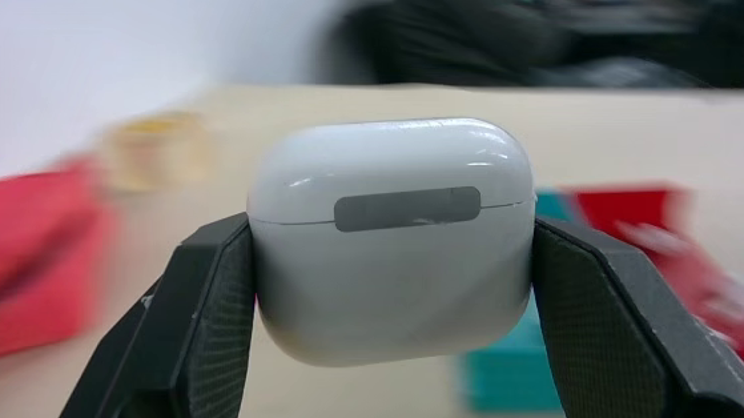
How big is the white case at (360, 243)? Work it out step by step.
True size ≈ 4.9 cm
Edge pixels: (256, 254), (534, 225)
Apparent size = √((534 - 256)² + (254 - 225)²) = 280 px
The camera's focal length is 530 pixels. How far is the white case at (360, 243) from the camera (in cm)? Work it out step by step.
Depth = focal length · true size / apparent size = 530 · 4.9 / 280 = 9.3 cm
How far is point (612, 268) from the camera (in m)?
0.073
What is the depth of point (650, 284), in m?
0.069
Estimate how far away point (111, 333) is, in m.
0.066
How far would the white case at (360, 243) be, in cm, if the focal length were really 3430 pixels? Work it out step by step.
Depth = focal length · true size / apparent size = 3430 · 4.9 / 280 = 60.0 cm
